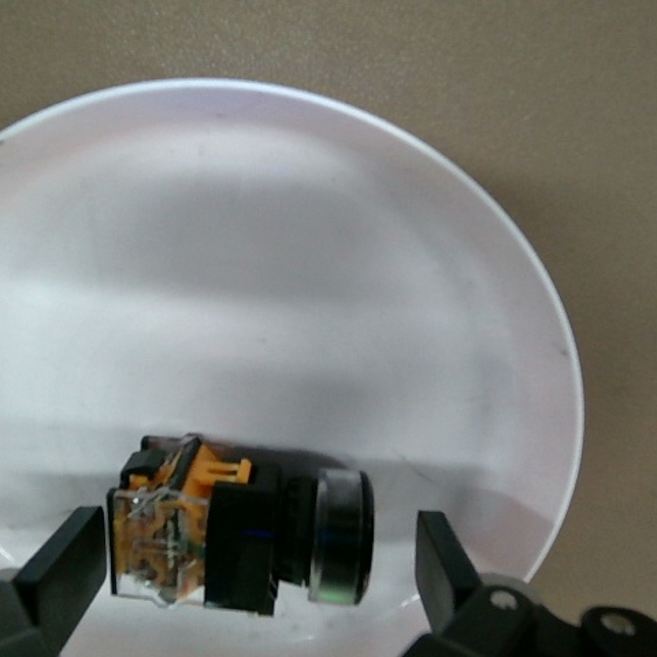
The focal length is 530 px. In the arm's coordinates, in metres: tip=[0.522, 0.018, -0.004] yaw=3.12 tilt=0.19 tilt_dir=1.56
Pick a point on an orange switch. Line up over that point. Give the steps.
Orange switch: pixel (236, 541)
Going straight down, the gripper lands at: (265, 523)
Offset right in the picture ~ -0.005 m
Offset up in the picture ~ 0.016 m (measured in the arm's xy plane; from this camera angle, the point appears below the landing spot)
Picture right, in the arm's axes = (cos(yaw), sin(yaw)) = (cos(3.12), sin(3.12)) = (-1.000, 0.022)
Picture up, in the arm's axes = (-sin(yaw), cos(yaw)) = (-0.022, -1.000)
Move = offset right * picture right + offset up * picture up = -0.005 * (-1.000, 0.022) + 0.016 * (-0.022, -1.000) = (0.005, -0.016) m
New position = tip + move = (0.522, 0.018) + (0.005, -0.016) = (0.527, 0.002) m
Length of the move = sqrt(0.005**2 + (-0.016)**2) = 0.017 m
Lined up before the move (within 0.02 m)? 0.017 < 0.02, so yes
